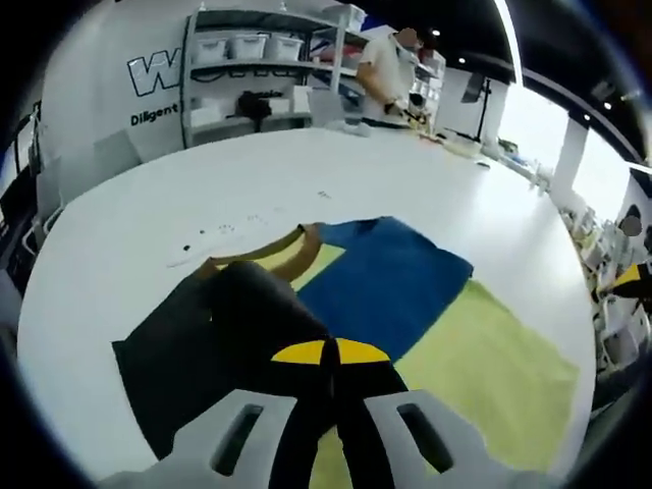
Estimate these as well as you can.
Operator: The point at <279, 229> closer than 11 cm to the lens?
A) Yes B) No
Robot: B
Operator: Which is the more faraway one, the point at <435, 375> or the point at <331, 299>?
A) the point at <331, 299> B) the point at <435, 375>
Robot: A
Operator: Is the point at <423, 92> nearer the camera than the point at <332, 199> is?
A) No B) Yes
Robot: A
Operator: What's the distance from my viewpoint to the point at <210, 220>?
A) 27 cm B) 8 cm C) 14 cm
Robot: A
